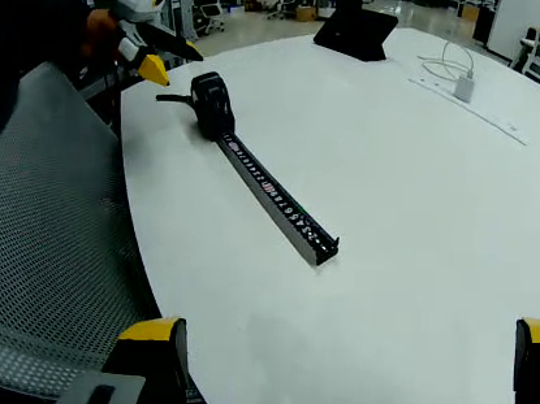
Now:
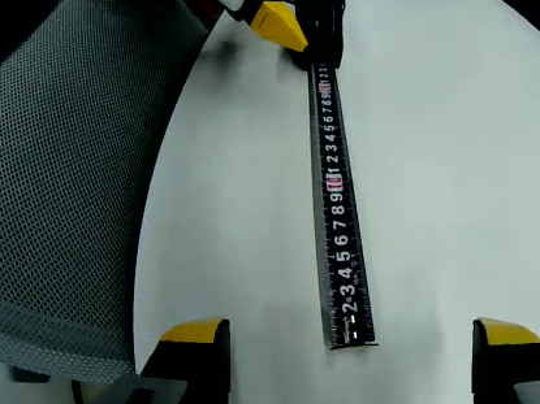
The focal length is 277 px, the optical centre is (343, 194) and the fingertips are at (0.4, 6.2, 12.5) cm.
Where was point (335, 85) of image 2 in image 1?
[239, 142]
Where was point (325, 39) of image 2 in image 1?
[211, 114]
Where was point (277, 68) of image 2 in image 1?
[192, 143]
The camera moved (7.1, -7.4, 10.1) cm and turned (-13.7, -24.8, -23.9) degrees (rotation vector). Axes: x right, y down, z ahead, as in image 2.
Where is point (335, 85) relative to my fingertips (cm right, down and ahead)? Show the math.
In image 1: (239, 142)
Lens distortion: too large to triangulate
Depth ≈ 22.8 cm
Right of the camera ≈ -0.7 cm
Down from the camera ≈ -9.5 cm
From the fingertips = (right, down, depth) - fingertips = (-0.7, -9.5, 22.8) - (0.4, 6.2, 12.5) = (-1.1, -15.7, 10.3) cm
Between the fingers? no
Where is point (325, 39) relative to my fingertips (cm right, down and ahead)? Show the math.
In image 1: (211, 114)
Lens distortion: too large to triangulate
Depth ≈ 22.5 cm
Right of the camera ≈ -1.6 cm
Down from the camera ≈ -14.2 cm
From the fingertips = (right, down, depth) - fingertips = (-1.6, -14.2, 22.5) - (0.4, 6.2, 12.5) = (-2.0, -20.4, 10.0) cm
Between the fingers? no
